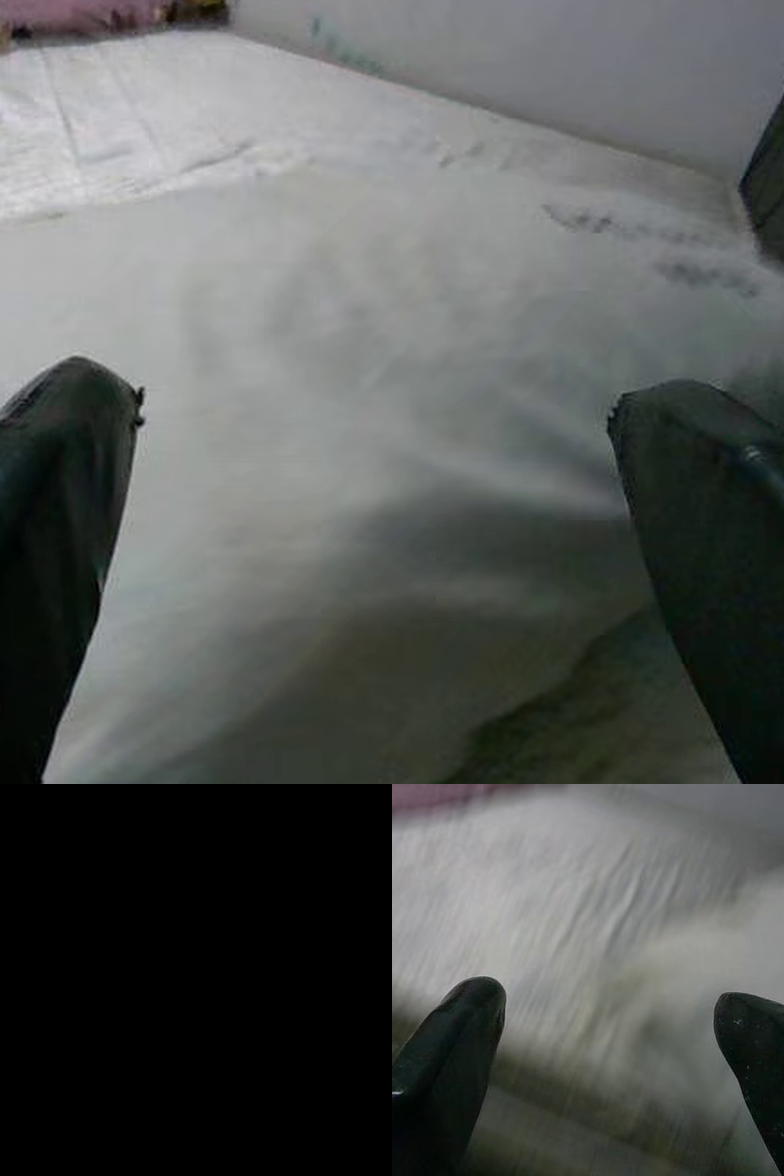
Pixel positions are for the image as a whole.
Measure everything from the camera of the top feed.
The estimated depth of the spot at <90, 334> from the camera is 0.243 m.
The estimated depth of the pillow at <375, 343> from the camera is 0.261 m.
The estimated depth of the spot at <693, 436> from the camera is 0.085 m.
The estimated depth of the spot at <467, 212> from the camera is 0.363 m.
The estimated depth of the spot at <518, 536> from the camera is 0.242 m.
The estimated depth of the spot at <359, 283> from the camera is 0.284 m.
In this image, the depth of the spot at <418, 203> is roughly 0.361 m.
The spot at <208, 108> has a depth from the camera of 0.987 m.
